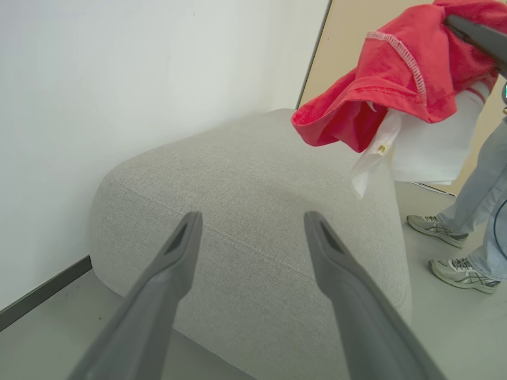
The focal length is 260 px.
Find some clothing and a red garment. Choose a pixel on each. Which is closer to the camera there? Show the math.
Clothing: pixel (501, 173), depth ≈ 89.7 cm
Red garment: pixel (409, 78), depth ≈ 20.7 cm
Compare the depths: 20.7 < 89.7
Closer: red garment
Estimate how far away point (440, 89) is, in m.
0.21
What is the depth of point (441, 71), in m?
0.21
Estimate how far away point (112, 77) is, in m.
0.47
